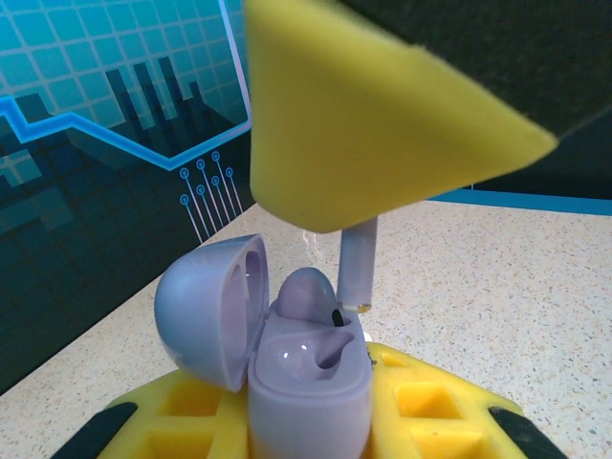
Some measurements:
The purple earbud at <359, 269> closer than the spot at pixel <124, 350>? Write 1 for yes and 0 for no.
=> 1
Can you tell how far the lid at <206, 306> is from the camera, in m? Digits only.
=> 0.055
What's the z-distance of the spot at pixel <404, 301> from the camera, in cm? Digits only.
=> 43.5
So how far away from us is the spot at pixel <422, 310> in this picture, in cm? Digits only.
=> 41.7
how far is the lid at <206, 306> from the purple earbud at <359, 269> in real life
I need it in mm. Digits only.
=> 25
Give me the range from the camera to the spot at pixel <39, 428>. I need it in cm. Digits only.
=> 37.6
